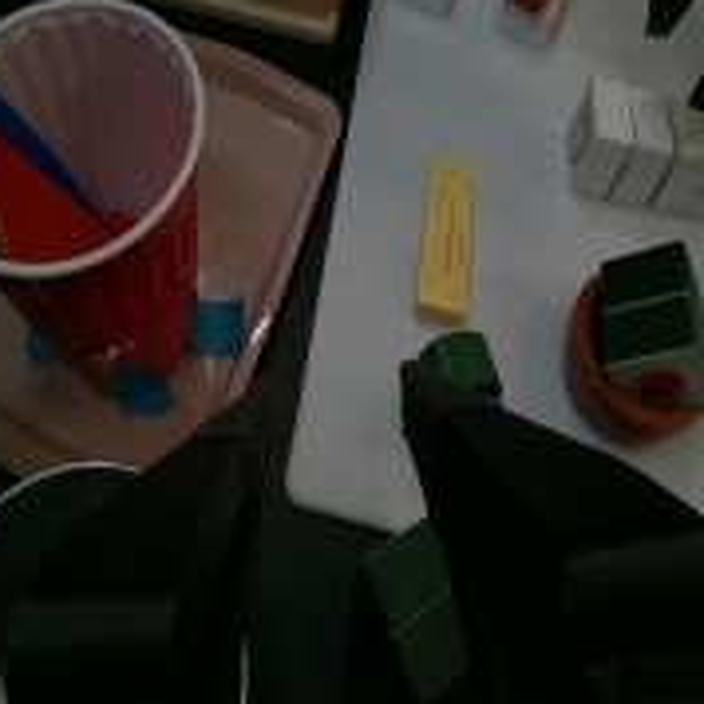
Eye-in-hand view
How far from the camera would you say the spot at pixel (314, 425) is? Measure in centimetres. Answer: 29.4
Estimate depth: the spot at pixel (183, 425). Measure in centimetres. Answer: 29.0
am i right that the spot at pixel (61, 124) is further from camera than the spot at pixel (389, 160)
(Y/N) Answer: N.
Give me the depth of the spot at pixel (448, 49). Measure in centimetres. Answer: 38.5
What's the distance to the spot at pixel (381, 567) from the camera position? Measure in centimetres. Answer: 24.0
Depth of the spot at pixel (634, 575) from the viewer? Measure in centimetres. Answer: 7.5
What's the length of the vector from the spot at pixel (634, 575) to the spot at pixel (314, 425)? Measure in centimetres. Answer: 22.5
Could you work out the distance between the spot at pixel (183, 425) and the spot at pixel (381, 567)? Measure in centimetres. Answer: 10.8
